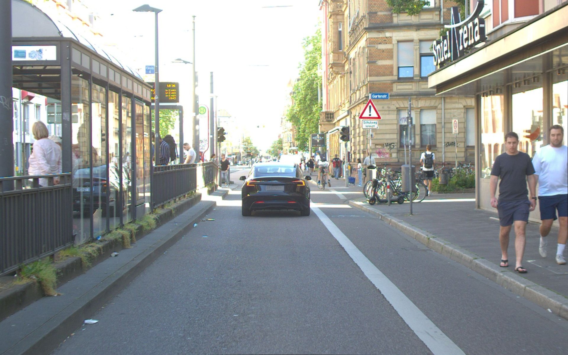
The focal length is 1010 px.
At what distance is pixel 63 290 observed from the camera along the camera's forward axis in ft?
33.6

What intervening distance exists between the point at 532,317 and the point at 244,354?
11.3 feet

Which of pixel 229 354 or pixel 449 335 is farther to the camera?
pixel 449 335

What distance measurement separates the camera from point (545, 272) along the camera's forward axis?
12.9 metres

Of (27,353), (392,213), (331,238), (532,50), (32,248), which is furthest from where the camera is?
(392,213)

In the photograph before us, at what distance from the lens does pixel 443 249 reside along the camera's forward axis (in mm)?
17515

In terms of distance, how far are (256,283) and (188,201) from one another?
14208 millimetres

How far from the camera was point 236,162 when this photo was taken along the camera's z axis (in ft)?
167

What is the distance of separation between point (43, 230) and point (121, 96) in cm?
754

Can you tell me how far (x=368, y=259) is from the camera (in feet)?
53.0

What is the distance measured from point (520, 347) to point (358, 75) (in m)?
61.5

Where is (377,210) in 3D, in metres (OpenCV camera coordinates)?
(2.80, 1.05, 29.67)

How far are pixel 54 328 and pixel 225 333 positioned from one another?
1558mm

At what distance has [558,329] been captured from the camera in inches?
372

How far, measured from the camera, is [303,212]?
2643 centimetres

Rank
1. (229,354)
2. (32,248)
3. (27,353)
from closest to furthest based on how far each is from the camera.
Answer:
(27,353) → (229,354) → (32,248)

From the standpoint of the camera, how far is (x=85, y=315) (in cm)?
911

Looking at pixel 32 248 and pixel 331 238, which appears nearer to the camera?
pixel 32 248

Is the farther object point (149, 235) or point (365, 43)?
point (365, 43)

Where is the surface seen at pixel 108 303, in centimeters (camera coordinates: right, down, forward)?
(-177, 131, 1030)

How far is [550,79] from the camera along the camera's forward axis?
790 inches

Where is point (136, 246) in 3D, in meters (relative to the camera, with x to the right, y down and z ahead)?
(-2.21, 1.09, 15.39)

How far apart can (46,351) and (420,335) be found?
3397 mm
